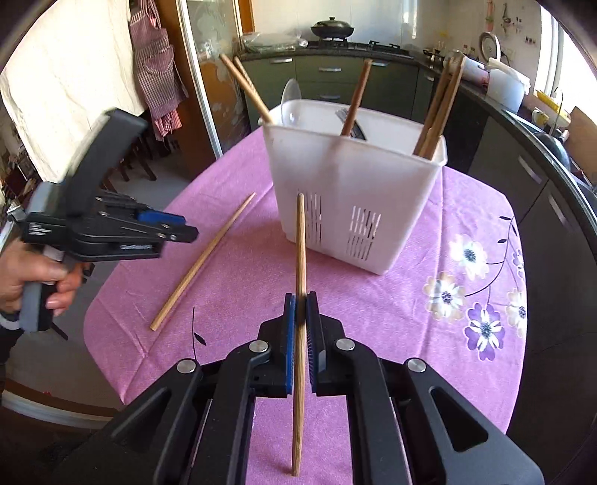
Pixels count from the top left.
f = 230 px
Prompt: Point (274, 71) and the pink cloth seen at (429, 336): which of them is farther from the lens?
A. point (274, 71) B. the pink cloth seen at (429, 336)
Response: A

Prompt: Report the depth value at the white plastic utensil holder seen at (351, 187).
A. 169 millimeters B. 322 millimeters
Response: A

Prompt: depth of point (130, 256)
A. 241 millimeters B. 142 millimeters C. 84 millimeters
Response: B

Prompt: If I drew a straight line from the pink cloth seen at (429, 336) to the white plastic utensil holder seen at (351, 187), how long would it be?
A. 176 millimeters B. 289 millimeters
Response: A

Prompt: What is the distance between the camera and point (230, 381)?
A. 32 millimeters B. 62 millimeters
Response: B

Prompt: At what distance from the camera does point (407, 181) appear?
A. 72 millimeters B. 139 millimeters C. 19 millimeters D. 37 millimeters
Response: B

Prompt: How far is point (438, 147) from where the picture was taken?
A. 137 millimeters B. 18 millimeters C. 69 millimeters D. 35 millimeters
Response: A

